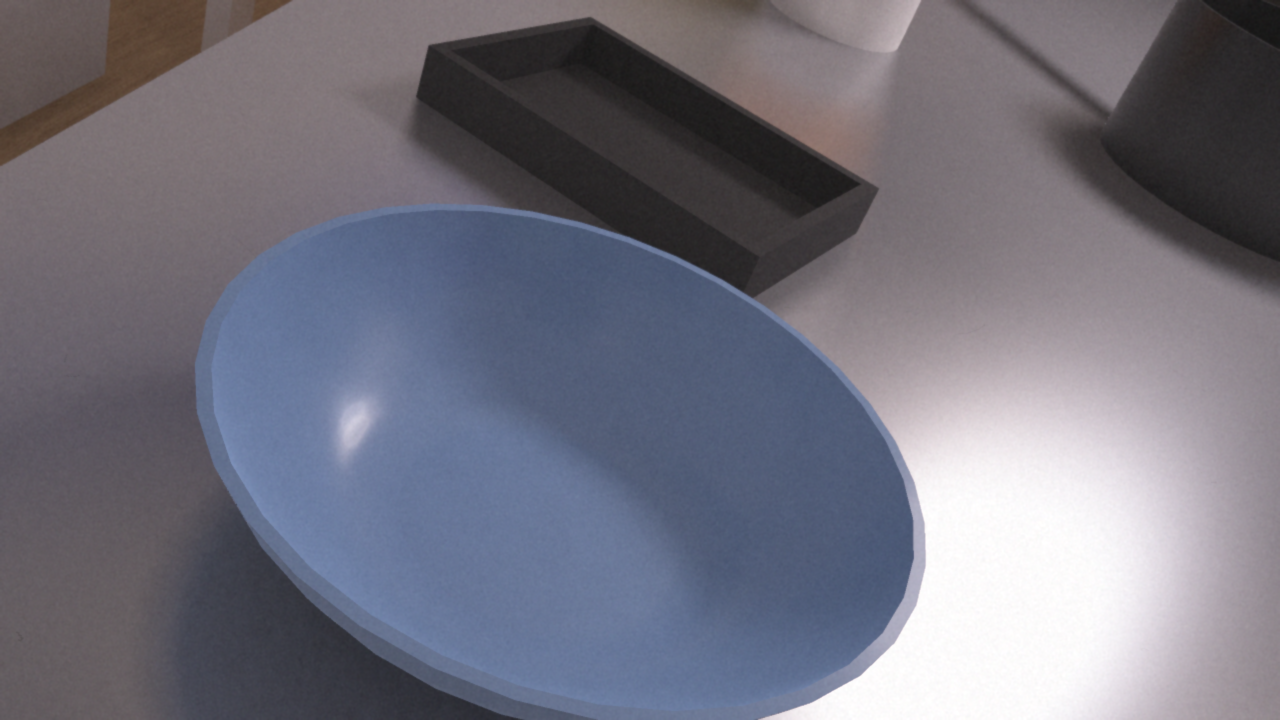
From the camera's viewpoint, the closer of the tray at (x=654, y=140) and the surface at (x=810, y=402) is the surface at (x=810, y=402).
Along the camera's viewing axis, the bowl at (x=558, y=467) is 29.0 cm out.
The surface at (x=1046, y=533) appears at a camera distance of 34.6 cm.
